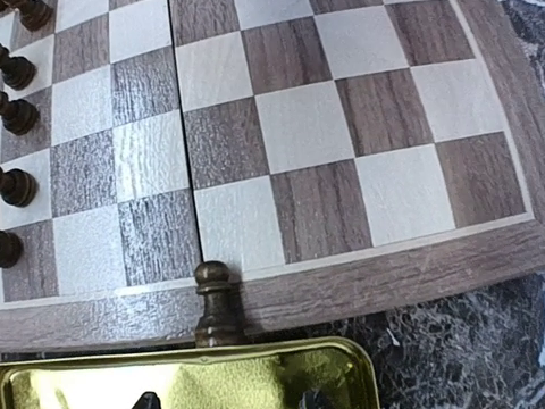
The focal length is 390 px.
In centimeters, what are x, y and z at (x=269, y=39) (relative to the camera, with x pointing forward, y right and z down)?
(14.2, 0.0, -6.4)

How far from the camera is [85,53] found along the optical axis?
5.85 inches

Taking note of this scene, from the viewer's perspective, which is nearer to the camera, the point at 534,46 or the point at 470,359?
the point at 470,359

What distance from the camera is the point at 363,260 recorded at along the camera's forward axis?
0.407 ft

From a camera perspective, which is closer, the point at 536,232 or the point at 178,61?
the point at 536,232

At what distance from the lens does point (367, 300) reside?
12.2cm

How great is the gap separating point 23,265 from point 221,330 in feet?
0.285

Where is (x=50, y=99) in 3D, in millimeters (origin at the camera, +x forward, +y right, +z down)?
(146, -95, -47)

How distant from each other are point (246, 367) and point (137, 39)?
14.2 cm

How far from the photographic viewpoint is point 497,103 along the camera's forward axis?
0.421ft

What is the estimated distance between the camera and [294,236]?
0.418 ft

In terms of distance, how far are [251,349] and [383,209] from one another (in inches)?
2.81

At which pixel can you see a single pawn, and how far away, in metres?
[215, 302], 0.119 metres

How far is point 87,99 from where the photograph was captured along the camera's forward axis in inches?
5.66

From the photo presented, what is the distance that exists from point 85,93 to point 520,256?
0.587ft

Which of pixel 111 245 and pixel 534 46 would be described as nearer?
pixel 111 245

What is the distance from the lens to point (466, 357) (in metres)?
0.142

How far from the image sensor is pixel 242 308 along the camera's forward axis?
0.124 meters
